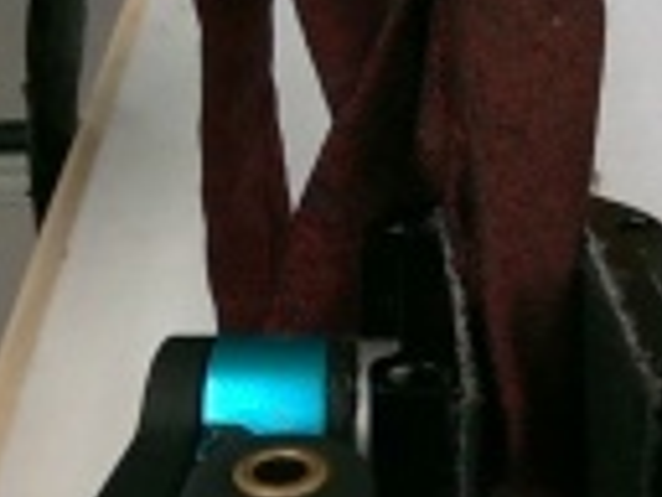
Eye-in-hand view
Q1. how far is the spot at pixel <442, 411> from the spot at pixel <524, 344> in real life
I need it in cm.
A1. 1.4 centimeters

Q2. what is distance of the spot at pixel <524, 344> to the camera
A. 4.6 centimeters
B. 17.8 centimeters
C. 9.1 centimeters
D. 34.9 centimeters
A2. C

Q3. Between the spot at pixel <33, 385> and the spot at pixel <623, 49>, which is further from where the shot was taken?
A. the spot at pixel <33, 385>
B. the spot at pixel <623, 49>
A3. B

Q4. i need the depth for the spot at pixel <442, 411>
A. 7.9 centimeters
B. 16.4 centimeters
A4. A

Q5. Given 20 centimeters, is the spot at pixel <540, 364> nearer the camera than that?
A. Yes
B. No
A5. A

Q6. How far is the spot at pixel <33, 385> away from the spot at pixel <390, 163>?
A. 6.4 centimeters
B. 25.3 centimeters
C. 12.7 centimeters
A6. B

